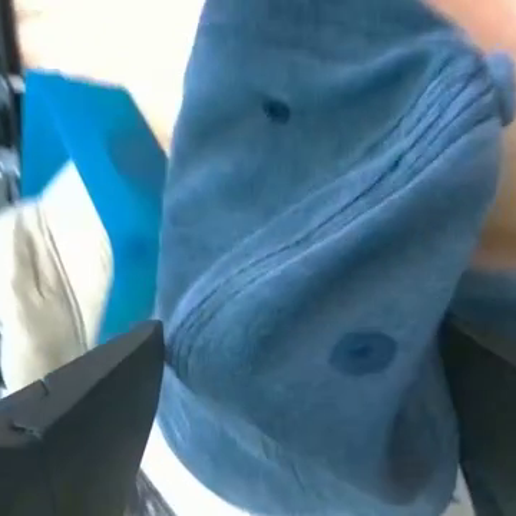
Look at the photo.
The crown located at (324, 244) has a depth from the camera of 10 cm.
Per the wrist feed, pointing the jaws at the crown located at (324, 244) needs a move up.
